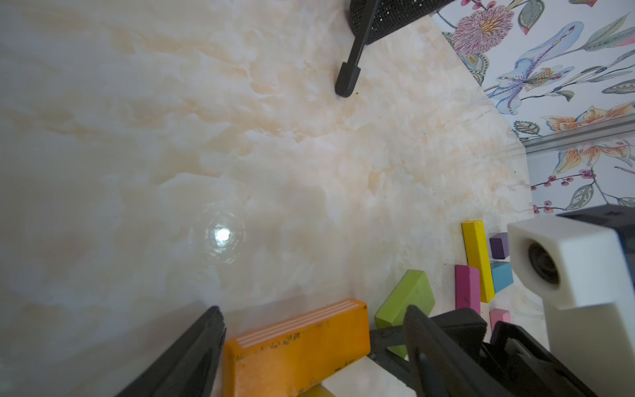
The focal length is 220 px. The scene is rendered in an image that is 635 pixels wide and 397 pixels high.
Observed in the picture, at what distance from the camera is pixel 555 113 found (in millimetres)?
535

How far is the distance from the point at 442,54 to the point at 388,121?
206mm

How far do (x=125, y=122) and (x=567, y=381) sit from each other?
0.756ft

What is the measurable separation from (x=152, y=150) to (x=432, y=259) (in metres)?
0.247

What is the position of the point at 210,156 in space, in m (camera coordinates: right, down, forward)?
(-0.052, -0.017, 0.111)

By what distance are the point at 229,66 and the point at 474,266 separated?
32.5 cm

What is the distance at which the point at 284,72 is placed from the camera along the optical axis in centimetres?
14.5

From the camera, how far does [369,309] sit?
0.537 feet

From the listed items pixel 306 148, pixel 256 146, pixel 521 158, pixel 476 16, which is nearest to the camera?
pixel 256 146

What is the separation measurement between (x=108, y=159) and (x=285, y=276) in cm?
9.4

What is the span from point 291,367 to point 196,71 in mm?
143

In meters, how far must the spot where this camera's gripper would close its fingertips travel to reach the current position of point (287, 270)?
0.037

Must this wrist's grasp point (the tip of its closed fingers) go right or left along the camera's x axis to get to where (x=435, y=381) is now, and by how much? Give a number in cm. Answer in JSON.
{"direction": "right", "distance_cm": 4.3}

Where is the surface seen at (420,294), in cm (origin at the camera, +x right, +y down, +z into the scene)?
(8.8, 7.8, 18.4)

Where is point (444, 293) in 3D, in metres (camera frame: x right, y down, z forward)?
(0.138, 0.099, 0.235)

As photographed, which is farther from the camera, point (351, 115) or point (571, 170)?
point (571, 170)

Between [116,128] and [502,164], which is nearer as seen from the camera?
[116,128]

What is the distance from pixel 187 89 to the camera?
0.108 meters

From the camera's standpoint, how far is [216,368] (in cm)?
8.9

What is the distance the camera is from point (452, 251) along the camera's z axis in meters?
0.261

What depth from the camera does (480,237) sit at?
10.97 inches

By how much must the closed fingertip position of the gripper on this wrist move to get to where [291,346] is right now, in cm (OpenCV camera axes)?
(-1.1, 1.7, 1.0)

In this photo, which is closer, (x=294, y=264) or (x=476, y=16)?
(x=294, y=264)

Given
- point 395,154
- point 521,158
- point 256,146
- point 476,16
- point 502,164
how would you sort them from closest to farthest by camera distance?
point 256,146 → point 395,154 → point 476,16 → point 502,164 → point 521,158

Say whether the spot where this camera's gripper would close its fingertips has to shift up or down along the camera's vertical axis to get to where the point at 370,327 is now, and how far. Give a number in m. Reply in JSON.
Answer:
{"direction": "down", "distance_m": 0.041}

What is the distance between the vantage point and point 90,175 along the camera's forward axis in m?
0.084

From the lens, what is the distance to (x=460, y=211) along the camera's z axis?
28.9 cm
